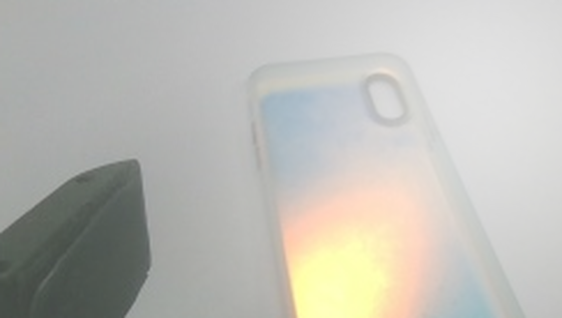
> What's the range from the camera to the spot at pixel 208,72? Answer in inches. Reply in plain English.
The z-distance from the camera to the spot at pixel 208,72 is 9.4in.
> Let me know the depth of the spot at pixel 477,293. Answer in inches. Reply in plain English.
From the viewpoint of this photo, the spot at pixel 477,293 is 6.7in away.
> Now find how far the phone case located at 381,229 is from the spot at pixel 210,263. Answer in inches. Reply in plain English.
From the spot at pixel 210,263 to the phone case located at 381,229 it is 2.5in.
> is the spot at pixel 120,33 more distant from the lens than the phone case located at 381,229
yes
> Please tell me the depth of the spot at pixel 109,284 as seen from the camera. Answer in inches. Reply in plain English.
The z-distance from the camera to the spot at pixel 109,284 is 3.1in.
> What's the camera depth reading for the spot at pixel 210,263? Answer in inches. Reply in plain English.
The camera sees the spot at pixel 210,263 at a depth of 7.0in.
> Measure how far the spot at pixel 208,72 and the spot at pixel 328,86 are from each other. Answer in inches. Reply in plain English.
The 3D distance between the spot at pixel 208,72 and the spot at pixel 328,86 comes to 2.2in.
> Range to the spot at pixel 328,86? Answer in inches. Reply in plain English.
In this image, the depth of the spot at pixel 328,86 is roughly 9.2in.
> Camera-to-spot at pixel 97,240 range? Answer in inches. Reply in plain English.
The camera sees the spot at pixel 97,240 at a depth of 3.0in.
